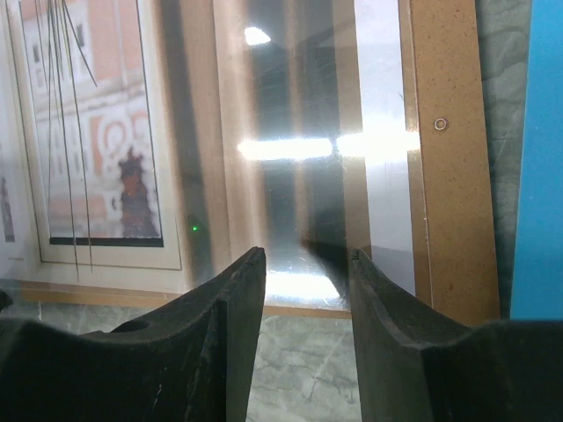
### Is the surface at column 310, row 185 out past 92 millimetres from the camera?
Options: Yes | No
Yes

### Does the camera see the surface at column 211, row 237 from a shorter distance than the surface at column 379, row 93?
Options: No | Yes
No

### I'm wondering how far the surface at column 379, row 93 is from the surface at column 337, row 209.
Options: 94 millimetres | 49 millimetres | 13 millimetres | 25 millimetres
49 millimetres

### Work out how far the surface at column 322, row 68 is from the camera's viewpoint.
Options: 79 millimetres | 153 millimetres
153 millimetres

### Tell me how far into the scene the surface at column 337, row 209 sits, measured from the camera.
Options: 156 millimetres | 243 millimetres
156 millimetres

